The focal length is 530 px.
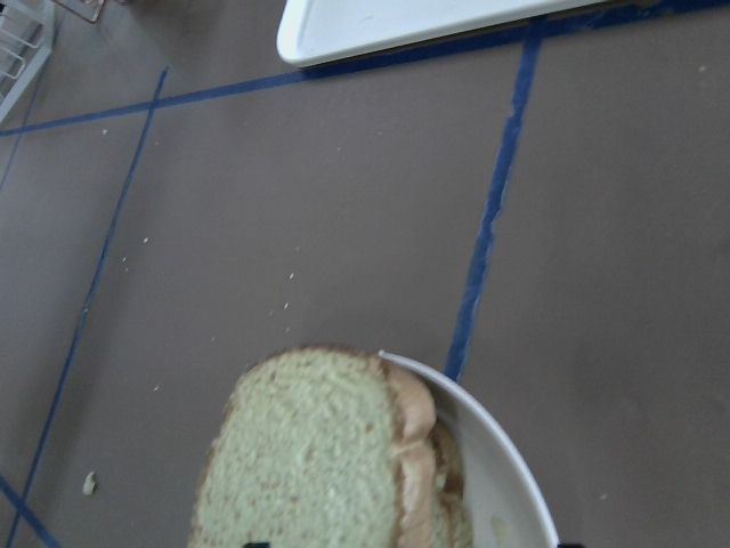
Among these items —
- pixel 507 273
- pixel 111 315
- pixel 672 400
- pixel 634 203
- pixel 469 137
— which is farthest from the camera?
pixel 111 315

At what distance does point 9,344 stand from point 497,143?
60.0 cm

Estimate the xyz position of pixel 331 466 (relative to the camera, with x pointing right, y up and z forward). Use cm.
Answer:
(-1.4, -7.6, 20.7)

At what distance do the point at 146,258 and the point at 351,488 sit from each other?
1.092ft

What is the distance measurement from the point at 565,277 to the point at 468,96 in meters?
0.119

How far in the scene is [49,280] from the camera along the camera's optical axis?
0.580 m

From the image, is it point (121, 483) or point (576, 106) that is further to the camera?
point (121, 483)

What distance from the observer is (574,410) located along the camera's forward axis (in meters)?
0.215

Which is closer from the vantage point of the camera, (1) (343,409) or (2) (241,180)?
(1) (343,409)

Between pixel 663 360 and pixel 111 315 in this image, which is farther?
pixel 111 315

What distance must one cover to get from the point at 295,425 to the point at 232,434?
0.116 feet

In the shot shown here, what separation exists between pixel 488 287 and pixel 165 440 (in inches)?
10.31

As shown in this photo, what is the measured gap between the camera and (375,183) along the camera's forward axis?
31.6cm

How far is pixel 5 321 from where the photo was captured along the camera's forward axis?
631 millimetres

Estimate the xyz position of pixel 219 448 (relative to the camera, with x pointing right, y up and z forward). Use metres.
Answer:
(-0.066, -0.079, 0.238)

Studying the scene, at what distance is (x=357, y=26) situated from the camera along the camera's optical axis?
360 mm

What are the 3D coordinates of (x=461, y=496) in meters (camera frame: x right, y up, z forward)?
(0.039, -0.093, 0.219)

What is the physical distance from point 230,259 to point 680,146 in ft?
0.941

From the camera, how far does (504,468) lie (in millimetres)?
209

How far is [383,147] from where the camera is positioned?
1.047 ft

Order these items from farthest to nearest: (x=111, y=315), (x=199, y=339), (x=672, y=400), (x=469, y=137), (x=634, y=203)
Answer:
(x=111, y=315) > (x=199, y=339) > (x=469, y=137) > (x=634, y=203) > (x=672, y=400)

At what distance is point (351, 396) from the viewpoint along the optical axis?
0.703ft

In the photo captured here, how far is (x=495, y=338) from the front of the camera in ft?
0.800
